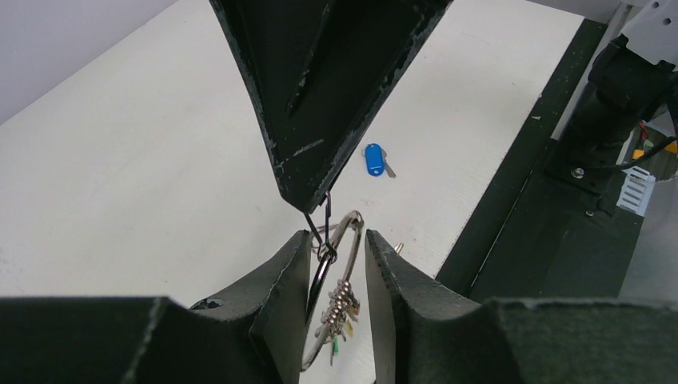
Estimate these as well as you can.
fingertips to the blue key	32 cm.
